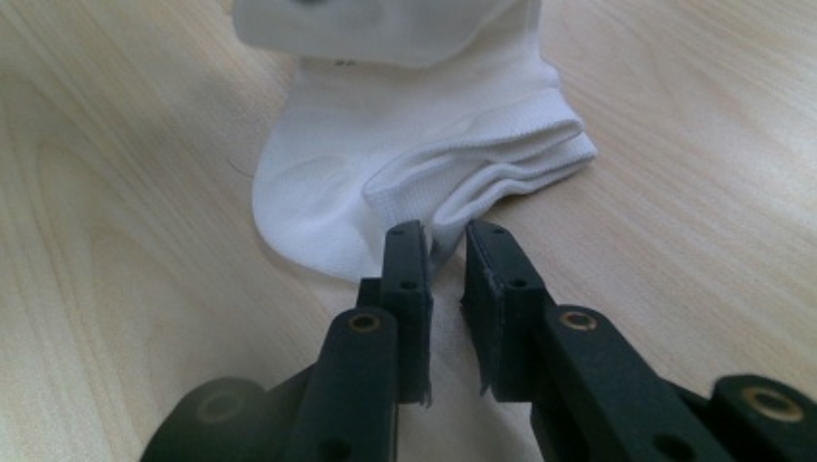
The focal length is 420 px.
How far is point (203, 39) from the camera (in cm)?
15.8
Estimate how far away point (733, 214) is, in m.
0.123
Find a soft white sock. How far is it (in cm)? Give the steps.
Pixel: (403, 143)
Endpoints: (253, 193), (569, 109)
Size in pixels = sqrt((569 - 253)^2 + (193 - 109)^2) = 327 px
True size ≈ 9.1 cm
Depth = focal length * true size / size in pixels = 420 * 9.1 / 327 = 11.7 cm
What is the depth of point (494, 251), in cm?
8.4
